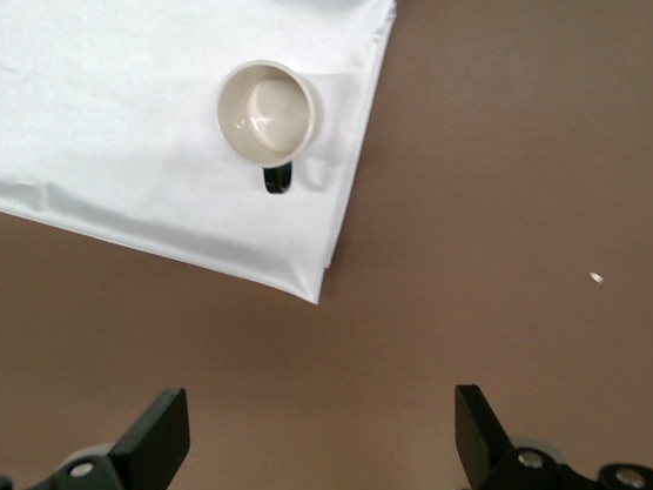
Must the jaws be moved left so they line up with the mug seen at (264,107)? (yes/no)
yes
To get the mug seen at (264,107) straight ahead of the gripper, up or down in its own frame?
up
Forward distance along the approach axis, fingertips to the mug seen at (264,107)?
approximately 35.0 cm
